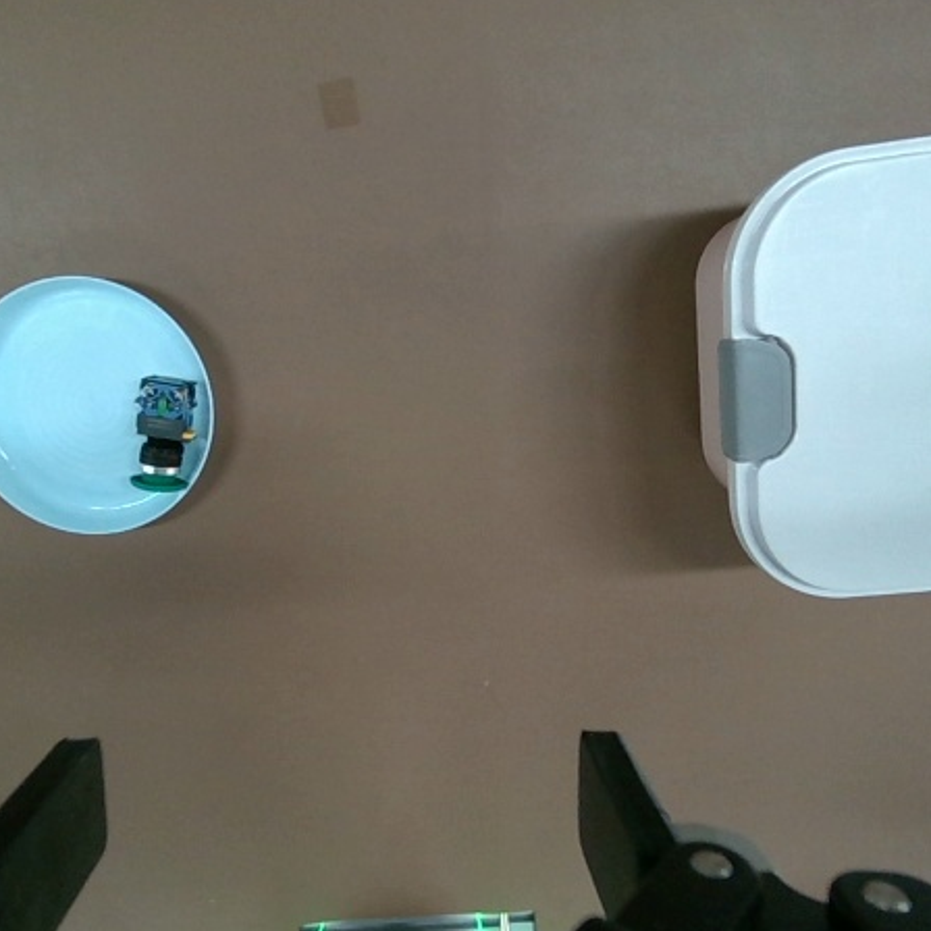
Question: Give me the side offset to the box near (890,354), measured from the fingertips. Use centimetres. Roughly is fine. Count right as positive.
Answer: 26

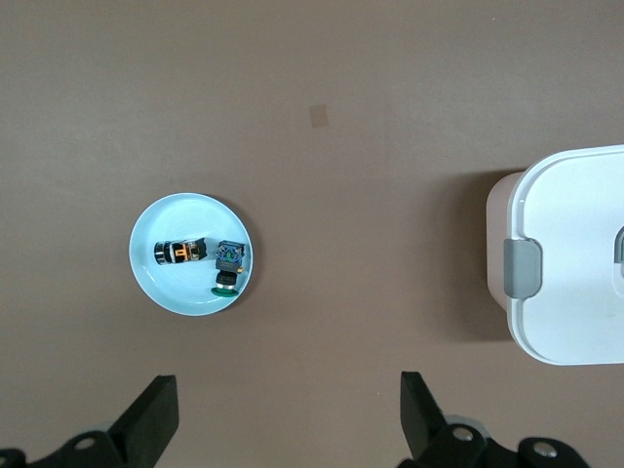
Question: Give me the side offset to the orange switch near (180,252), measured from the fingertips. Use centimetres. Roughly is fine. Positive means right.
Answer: -18

